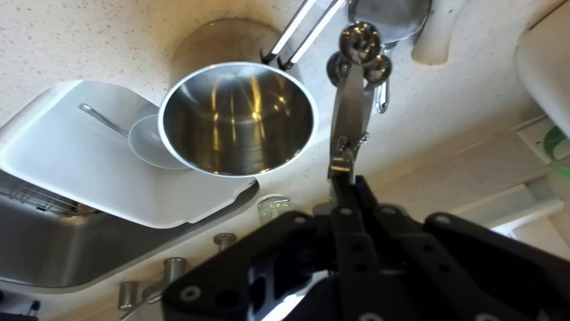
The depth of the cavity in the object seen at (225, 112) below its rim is 10.1 centimetres.
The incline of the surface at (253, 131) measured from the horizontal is 69 degrees.
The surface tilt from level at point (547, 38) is 82 degrees.
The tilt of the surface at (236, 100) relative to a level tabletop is 25 degrees.
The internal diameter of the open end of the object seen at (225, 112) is 16.1 centimetres.
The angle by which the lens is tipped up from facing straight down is 52 degrees.
